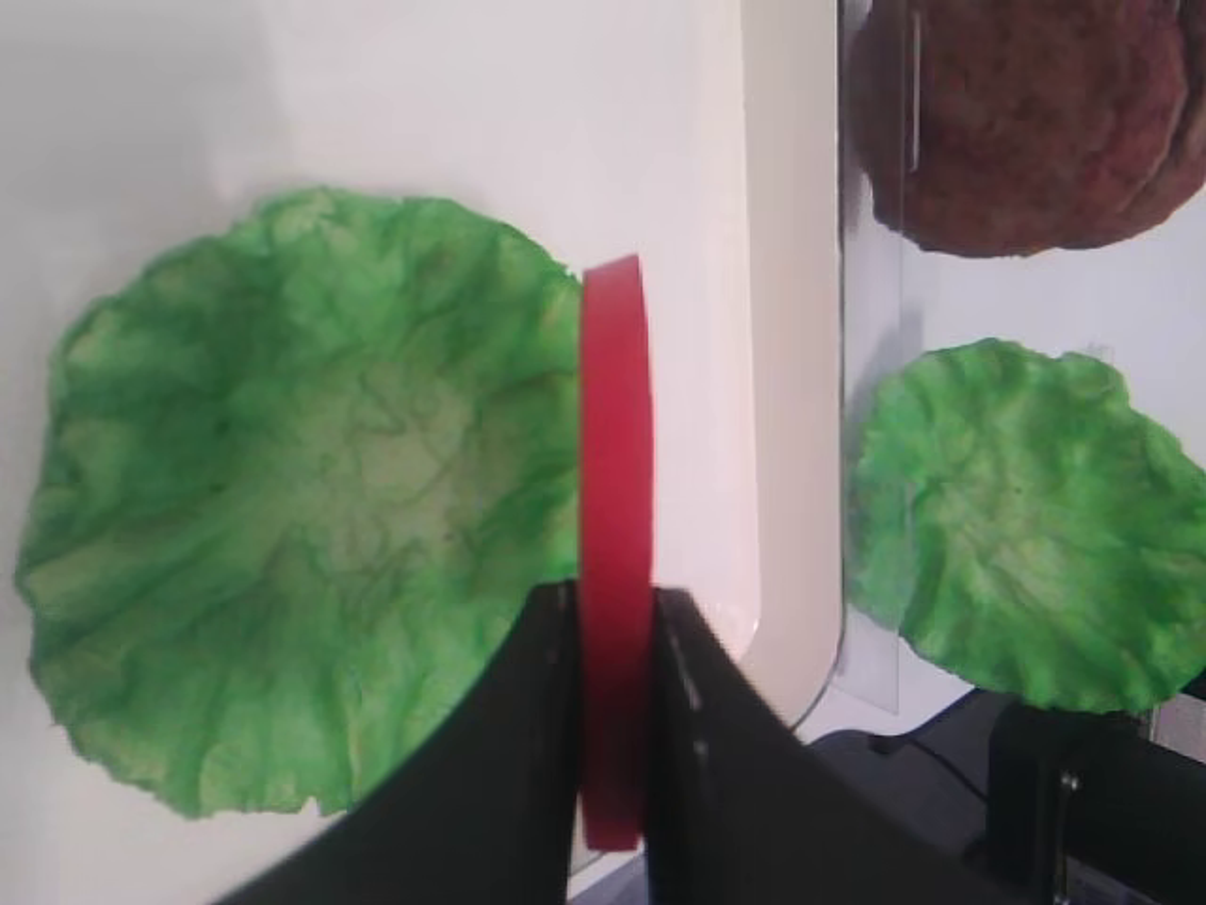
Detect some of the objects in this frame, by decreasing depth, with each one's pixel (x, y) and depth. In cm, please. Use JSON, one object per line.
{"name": "green toy lettuce", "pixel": [1029, 532], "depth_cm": 28.5}
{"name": "white tray", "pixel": [675, 134], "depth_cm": 23.6}
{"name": "brown toy meat patty", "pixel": [980, 127], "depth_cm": 23.0}
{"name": "green toy lettuce", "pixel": [304, 476], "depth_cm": 16.8}

